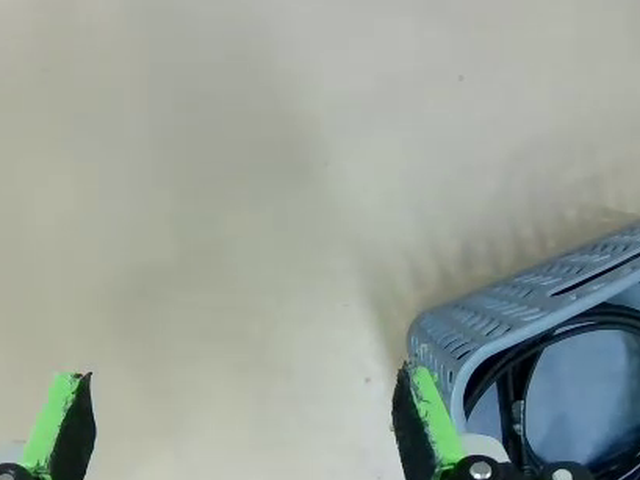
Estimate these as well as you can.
the spot at pixel <255, 14> camera depth - 317 mm.
camera-to-spot at pixel <93, 107> distance - 311 mm.
the spot at pixel <113, 16> distance from lens - 310 mm.
the spot at pixel <161, 164> z distance from camera - 316 mm.
the spot at pixel <60, 438> depth (from camera) - 112 mm.
